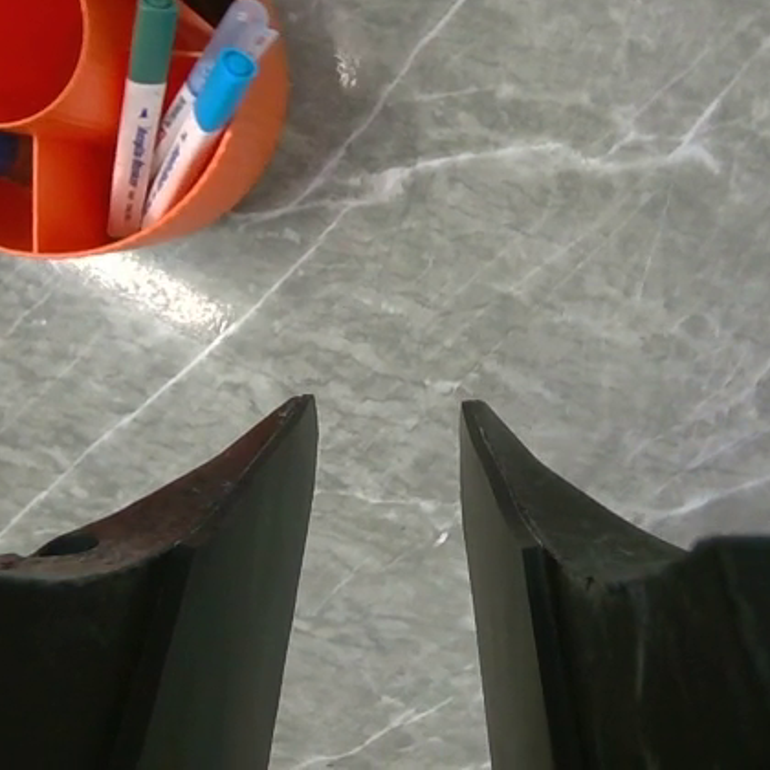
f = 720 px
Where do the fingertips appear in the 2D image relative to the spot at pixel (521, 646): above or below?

above

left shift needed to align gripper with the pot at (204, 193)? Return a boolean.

true

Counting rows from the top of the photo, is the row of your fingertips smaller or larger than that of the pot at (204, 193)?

larger

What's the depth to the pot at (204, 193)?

26.2 cm

